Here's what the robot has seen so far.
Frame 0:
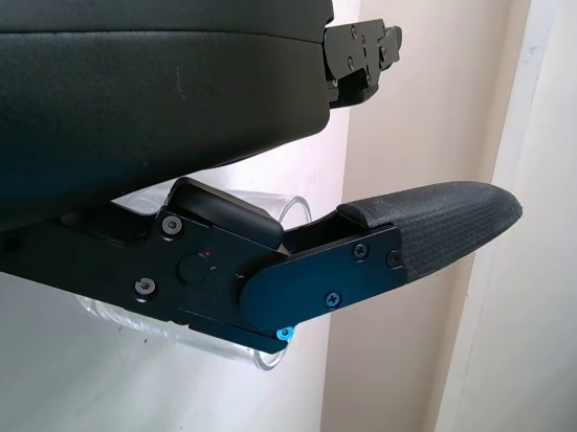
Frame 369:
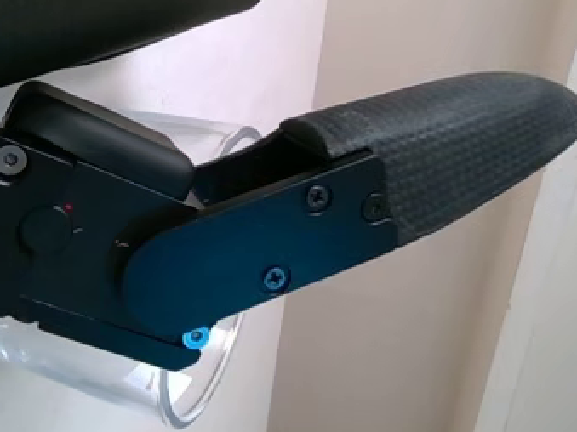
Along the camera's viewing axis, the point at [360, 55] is sixty-seven centimetres out.
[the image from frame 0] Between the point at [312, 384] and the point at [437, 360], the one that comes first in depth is the point at [312, 384].
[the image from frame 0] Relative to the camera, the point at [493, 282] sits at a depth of sixty-six centimetres.
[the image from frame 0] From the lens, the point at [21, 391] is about fifteen centimetres away.
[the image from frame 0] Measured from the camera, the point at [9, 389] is fourteen centimetres away.
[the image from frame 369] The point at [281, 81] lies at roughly forty-five centimetres from the camera.
